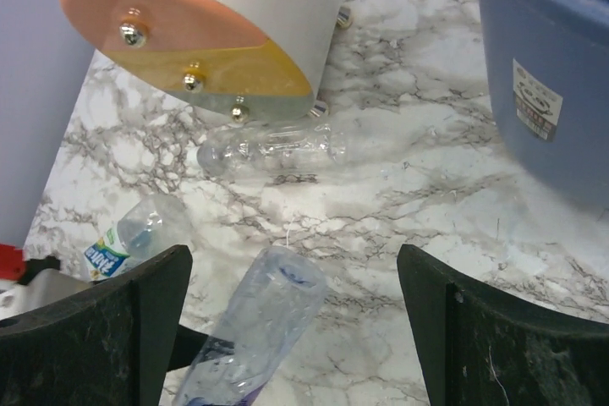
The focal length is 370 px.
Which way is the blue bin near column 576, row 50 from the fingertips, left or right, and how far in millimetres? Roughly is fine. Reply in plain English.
Compared with the fingertips, the blue bin sits off to the side by 95 millimeters to the right.
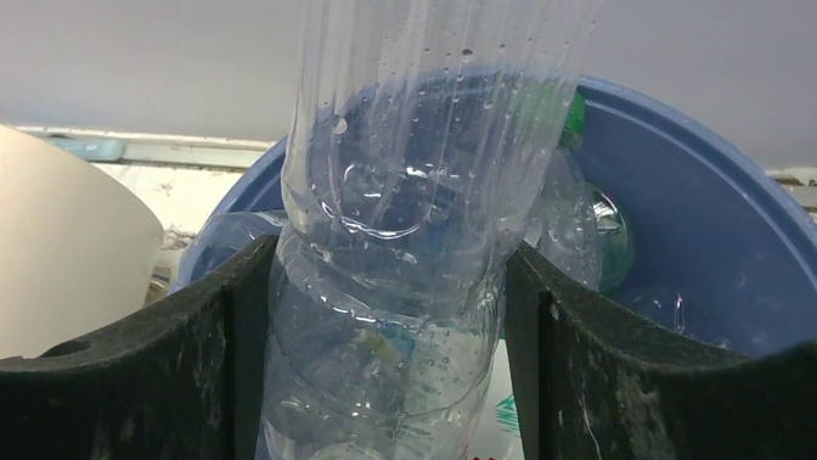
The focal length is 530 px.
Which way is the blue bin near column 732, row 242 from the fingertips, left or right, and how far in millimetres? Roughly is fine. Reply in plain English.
Compared with the fingertips, the blue bin sits off to the side by 131 millimeters to the right.
